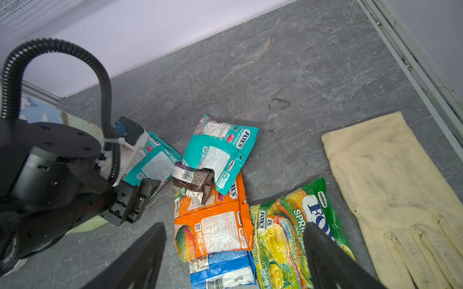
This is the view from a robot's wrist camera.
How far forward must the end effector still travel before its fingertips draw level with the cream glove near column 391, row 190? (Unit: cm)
12.2 centimeters.
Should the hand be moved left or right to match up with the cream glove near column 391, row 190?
Right.
